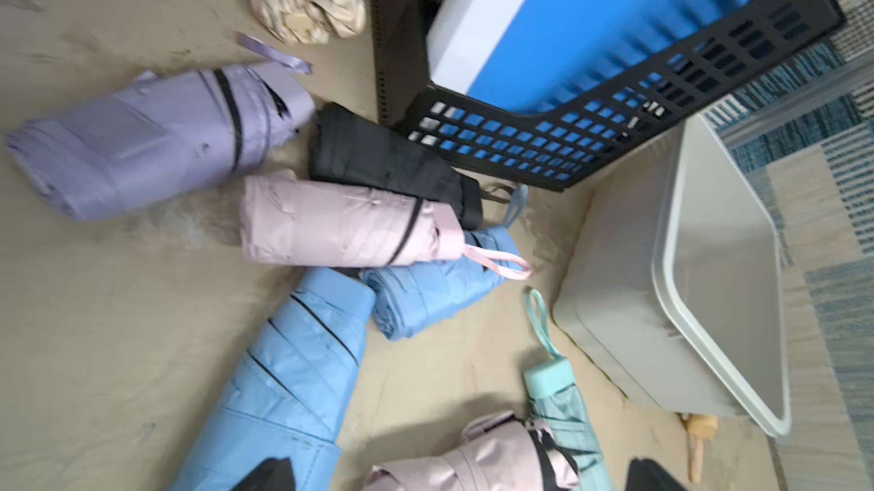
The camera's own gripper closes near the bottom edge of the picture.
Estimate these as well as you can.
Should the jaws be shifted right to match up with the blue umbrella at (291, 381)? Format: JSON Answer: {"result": false}
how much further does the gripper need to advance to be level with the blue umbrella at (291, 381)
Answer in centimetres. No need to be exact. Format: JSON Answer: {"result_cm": 11}
